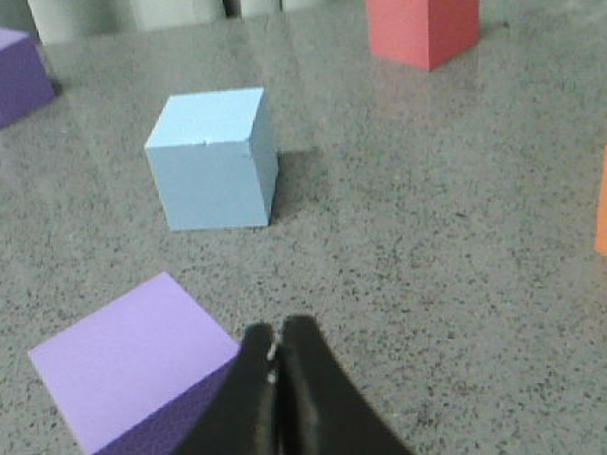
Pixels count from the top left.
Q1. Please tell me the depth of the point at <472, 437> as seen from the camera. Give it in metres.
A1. 0.274 metres

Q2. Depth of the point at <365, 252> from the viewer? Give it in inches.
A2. 14.4 inches

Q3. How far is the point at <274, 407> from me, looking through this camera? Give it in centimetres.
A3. 8.8 centimetres

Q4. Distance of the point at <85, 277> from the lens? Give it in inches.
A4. 15.0 inches

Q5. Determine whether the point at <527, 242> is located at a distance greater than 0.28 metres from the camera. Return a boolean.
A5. true

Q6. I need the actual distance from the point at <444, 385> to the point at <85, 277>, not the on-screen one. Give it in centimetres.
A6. 20.5 centimetres

